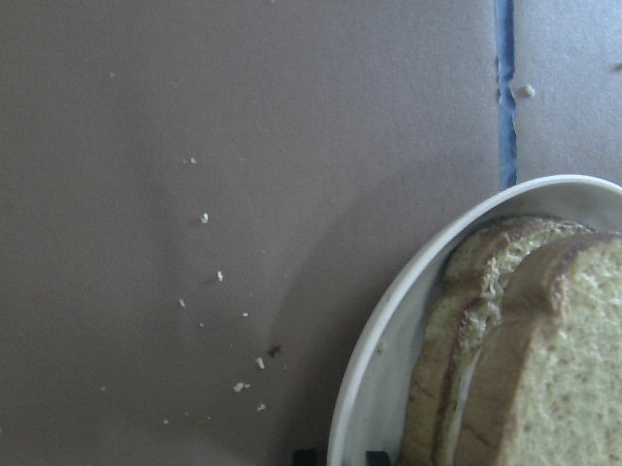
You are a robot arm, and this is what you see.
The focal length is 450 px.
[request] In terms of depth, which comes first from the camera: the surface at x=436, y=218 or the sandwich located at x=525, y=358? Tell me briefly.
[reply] That would be the sandwich located at x=525, y=358.
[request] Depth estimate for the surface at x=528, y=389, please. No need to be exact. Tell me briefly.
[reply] I'd estimate 130mm.
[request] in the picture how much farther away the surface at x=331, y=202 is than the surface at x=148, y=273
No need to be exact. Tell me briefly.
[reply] Looks like 23mm.
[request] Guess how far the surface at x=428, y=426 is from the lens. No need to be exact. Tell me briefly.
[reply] It's roughly 157mm from the lens.
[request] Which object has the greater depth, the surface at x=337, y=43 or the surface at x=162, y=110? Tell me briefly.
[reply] That's the surface at x=337, y=43.
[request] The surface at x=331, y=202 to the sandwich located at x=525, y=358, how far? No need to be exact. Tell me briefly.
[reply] It's about 79mm.
